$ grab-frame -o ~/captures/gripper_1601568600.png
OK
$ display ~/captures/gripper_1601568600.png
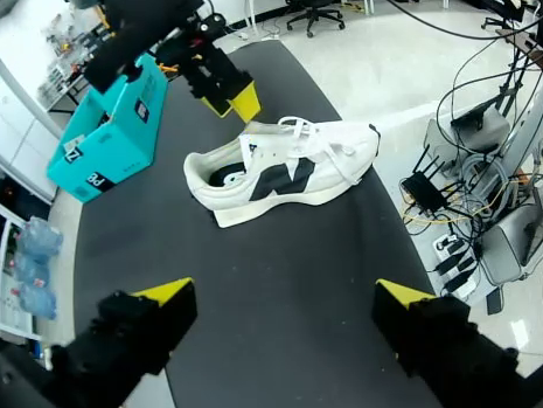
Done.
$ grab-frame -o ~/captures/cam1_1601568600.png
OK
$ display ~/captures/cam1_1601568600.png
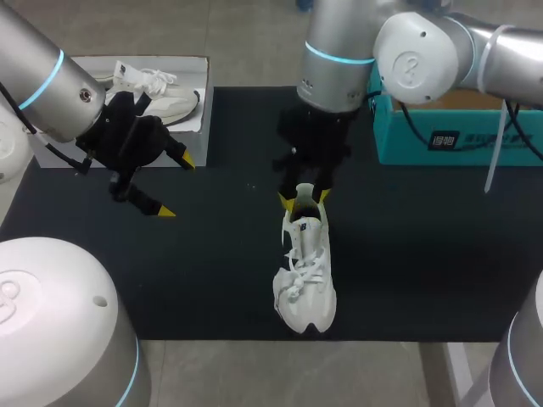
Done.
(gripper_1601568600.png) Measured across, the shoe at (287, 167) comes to 11.6 centimeters.
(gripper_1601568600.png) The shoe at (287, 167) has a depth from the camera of 32.2 centimeters.
